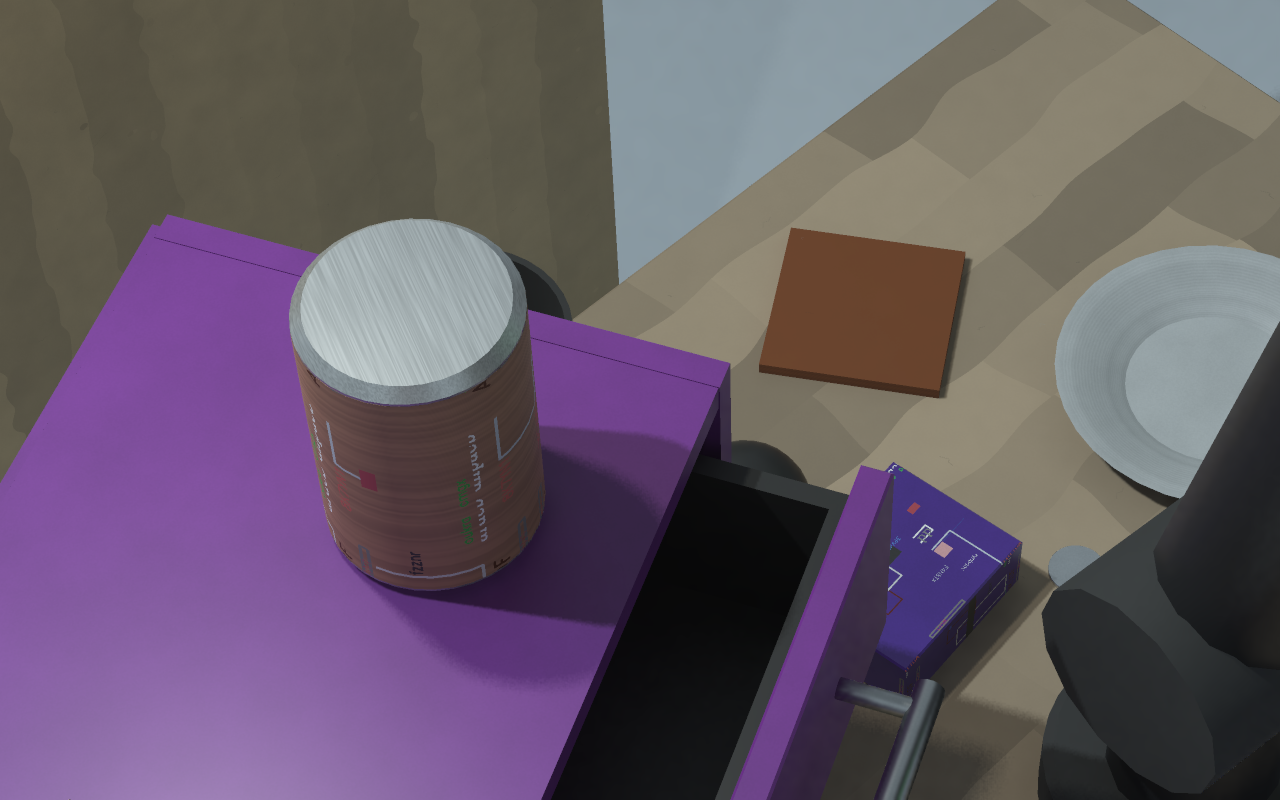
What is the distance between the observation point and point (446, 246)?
98.2cm

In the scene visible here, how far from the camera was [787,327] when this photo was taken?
4.540 ft

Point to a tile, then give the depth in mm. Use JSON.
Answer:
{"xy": [863, 312], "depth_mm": 1388}

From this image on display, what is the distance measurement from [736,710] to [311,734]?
0.615 feet

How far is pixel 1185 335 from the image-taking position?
4.516 ft

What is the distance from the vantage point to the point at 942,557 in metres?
1.280

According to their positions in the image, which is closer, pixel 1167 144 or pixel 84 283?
pixel 1167 144

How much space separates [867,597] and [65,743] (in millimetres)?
280

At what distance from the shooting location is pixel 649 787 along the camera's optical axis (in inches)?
43.73

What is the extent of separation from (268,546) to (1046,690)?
0.373 meters

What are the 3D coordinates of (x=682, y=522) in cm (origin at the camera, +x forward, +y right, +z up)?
(112.8, 1.5, -4.4)

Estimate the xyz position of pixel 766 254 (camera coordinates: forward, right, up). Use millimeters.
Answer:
(1417, 57, 66)

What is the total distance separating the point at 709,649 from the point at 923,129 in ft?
1.303

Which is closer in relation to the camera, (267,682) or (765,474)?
(267,682)

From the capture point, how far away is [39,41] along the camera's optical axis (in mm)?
1586

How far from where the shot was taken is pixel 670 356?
1091mm

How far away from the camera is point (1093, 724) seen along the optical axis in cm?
115.7

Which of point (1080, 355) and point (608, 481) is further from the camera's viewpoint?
point (1080, 355)
